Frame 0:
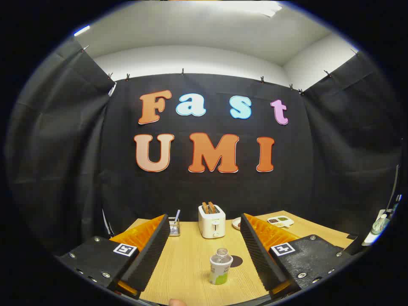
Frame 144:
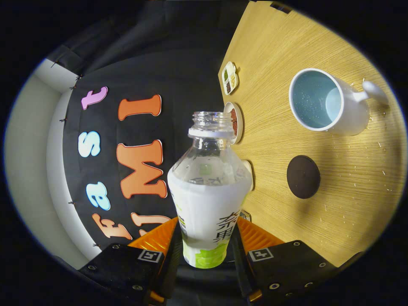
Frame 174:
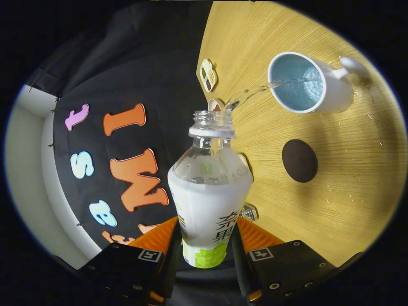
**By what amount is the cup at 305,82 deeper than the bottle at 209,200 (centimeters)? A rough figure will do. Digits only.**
7

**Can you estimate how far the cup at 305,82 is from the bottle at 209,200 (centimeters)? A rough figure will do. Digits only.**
23

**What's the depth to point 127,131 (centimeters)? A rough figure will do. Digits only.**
74

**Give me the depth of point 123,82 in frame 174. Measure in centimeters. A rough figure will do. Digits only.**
74

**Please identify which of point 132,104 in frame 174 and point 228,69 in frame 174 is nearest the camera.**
point 228,69 in frame 174

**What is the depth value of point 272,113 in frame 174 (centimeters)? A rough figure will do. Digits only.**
28

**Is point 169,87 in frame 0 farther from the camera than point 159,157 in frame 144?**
yep

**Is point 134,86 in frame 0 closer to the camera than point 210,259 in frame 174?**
nope

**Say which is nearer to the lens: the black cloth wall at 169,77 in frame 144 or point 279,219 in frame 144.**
point 279,219 in frame 144

